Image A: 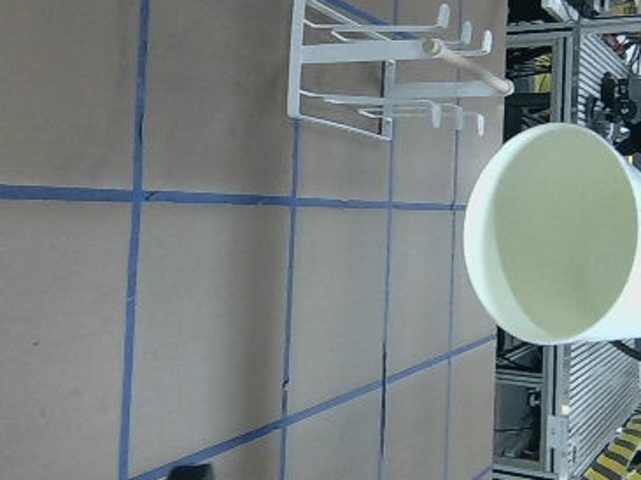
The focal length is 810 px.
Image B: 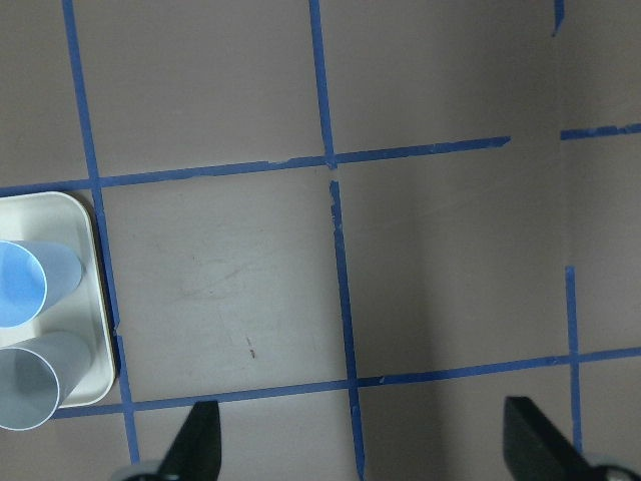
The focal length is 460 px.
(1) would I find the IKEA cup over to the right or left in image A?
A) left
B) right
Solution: B
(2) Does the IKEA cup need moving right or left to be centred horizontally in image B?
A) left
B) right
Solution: B
